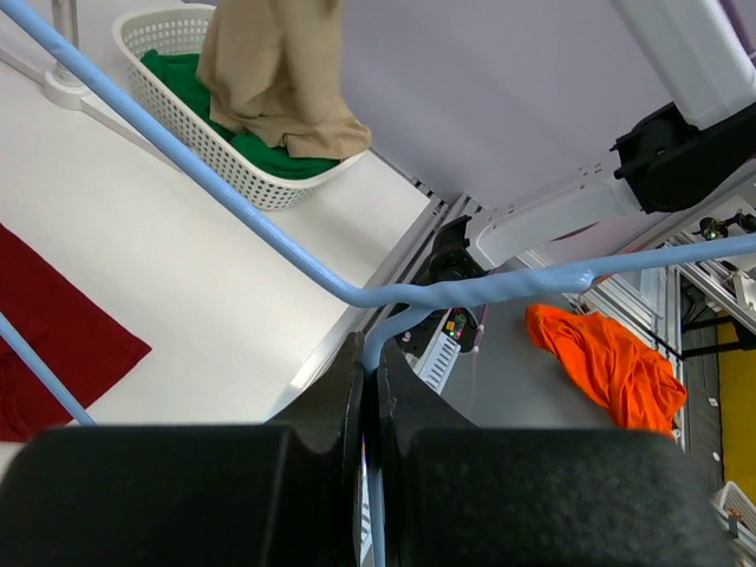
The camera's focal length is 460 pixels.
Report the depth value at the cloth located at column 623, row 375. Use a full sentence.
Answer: The depth of the cloth located at column 623, row 375 is 74.0 cm.
